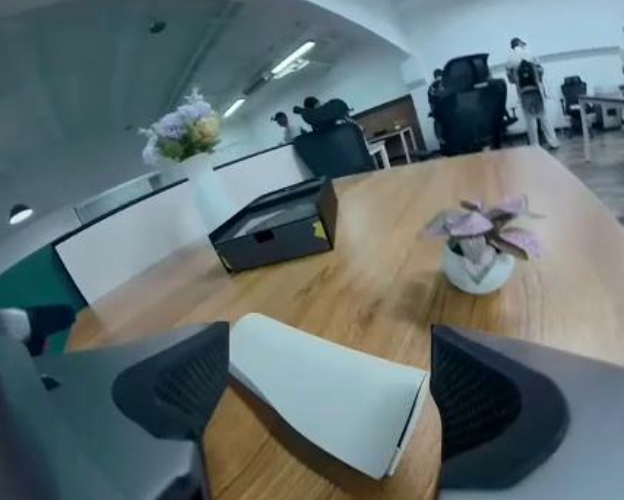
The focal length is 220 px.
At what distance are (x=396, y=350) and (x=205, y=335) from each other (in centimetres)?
14.6

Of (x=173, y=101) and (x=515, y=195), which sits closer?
(x=515, y=195)

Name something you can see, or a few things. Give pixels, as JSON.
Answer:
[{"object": "white box", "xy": [316, 392]}]

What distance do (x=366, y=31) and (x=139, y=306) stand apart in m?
3.324

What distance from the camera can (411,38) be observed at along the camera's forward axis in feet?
9.389

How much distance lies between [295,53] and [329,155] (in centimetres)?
395.0

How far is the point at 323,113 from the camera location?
3.675ft

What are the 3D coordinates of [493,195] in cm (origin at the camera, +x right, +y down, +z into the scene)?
(30.6, -8.4, 29.8)

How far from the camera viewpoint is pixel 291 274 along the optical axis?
1.077ft

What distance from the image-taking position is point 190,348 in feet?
0.216

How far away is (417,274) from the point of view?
0.229 m

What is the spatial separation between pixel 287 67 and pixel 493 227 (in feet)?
17.549

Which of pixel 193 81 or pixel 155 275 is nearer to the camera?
pixel 155 275

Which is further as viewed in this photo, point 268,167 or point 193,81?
point 193,81

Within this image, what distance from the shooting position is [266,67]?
12.910ft

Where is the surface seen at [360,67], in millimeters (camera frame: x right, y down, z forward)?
(1046, -3973, 3803)

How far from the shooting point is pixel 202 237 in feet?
2.448

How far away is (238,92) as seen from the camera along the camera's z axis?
4.570 meters
